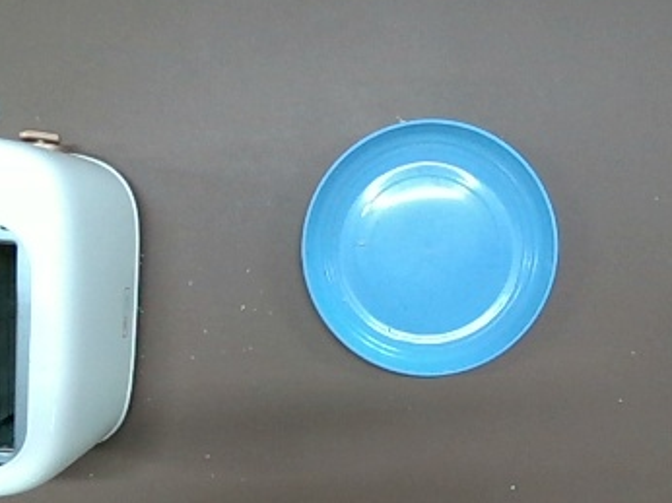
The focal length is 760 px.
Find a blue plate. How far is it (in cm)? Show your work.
Location: (432, 230)
Opposite edges: (302, 248), (556, 248)
Size in pixels = 556 - 302 = 254 px
True size ~ 19.7 cm
Depth = focal length * true size / size in pixels = 760 * 19.7 / 254 = 58.9 cm
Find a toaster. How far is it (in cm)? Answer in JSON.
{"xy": [30, 220], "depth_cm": 44.3}
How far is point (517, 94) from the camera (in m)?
0.59
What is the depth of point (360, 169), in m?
0.58
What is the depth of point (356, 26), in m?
0.59
